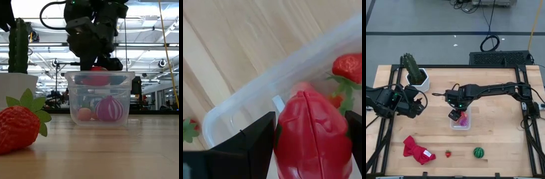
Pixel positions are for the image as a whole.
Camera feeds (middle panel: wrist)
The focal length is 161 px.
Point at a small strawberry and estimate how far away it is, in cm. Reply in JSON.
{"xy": [349, 66], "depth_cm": 14.0}
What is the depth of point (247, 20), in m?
0.193
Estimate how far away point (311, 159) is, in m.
0.076
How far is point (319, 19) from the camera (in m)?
0.167
